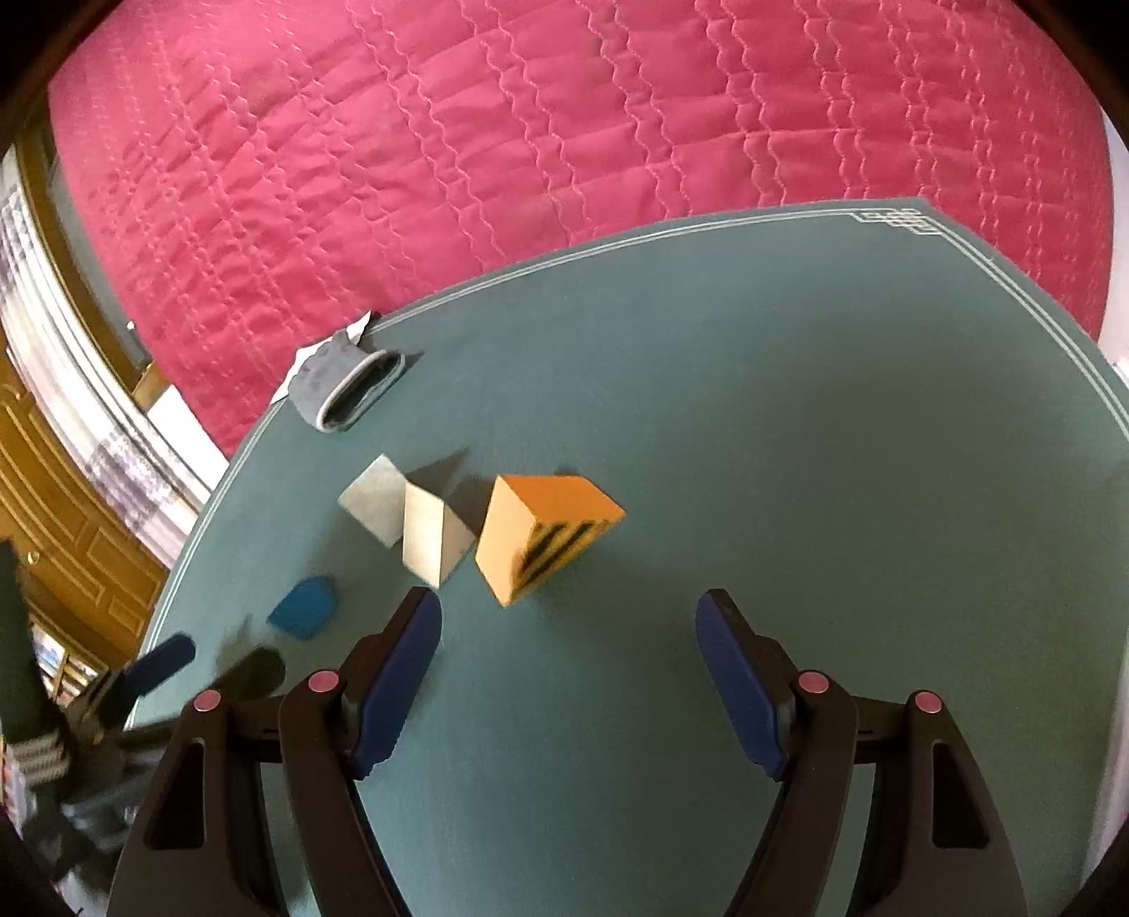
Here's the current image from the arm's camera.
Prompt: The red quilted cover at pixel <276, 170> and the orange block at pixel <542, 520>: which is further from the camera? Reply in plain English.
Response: Comparing the red quilted cover at pixel <276, 170> with the orange block at pixel <542, 520>, the object at greater depth is the red quilted cover.

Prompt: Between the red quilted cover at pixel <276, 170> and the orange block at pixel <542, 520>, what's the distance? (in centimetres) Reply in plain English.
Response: The real-world distance between the red quilted cover at pixel <276, 170> and the orange block at pixel <542, 520> is approximately 53.9 centimetres.

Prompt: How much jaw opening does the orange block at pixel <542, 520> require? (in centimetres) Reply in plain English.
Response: The width of the orange block at pixel <542, 520> is 5.5 centimetres.

